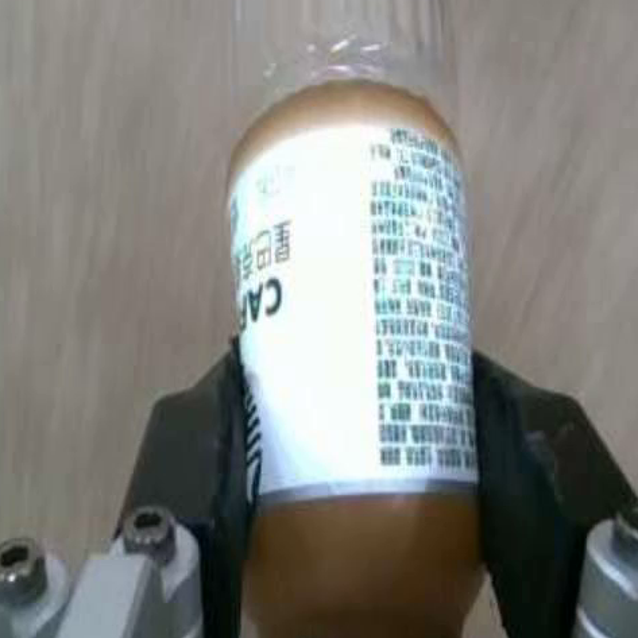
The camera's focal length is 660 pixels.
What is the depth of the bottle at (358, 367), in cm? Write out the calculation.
Physical span ~ 4.1 cm
Opposite edges: (245, 372), (470, 364)
Span in pixels = sqrt((470 - 245)**2 + (372 - 364)**2) = 225 px
Depth = focal length * physical span / span in pixels = 660 * 4.1 / 225 = 12.0 cm
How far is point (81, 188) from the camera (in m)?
0.25
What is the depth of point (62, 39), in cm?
28.0
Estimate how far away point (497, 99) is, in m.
0.27
